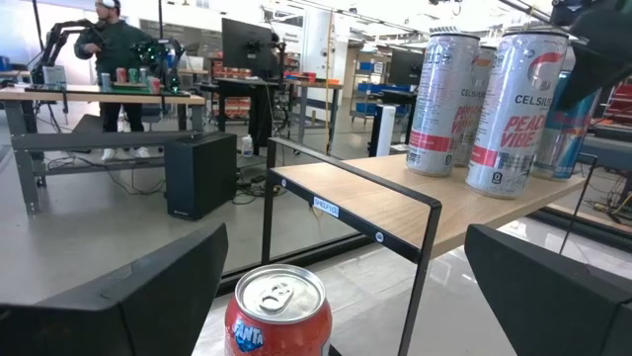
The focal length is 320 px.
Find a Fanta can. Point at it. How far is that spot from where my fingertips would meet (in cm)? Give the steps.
Where the fingertips would meet: pixel (348, 237), depth ≈ 11.0 cm
Fanta can: pixel (275, 311), depth ≈ 17.7 cm
Ahead = object depth − fingertip depth = 17.7 − 11.0 = 6.7 cm
Right of the fingertips ≈ -3.4 cm
Down from the fingertips ≈ 5.3 cm
Distance = √(ahead² + right² + down²) = √(6.7² + (-3.4)² + 5.3²) = 9.2 cm
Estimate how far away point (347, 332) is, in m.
0.340
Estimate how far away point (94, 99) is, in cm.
214.9
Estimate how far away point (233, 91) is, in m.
3.159
